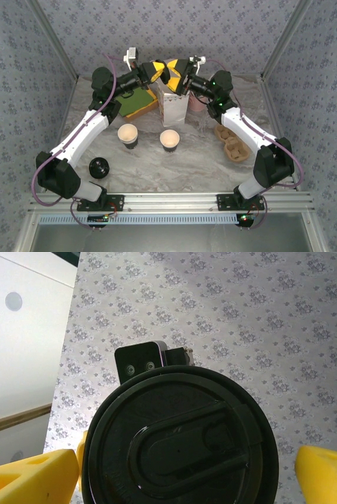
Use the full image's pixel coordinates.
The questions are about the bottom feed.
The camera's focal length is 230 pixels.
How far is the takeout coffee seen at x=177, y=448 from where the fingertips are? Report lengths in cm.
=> 0.7 centimeters
